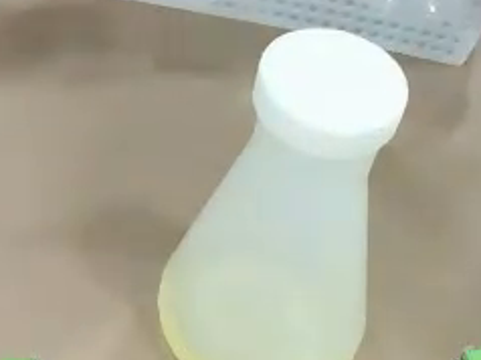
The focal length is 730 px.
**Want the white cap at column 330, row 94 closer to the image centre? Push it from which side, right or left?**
Right.

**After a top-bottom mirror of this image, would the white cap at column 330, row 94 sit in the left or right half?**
Right.

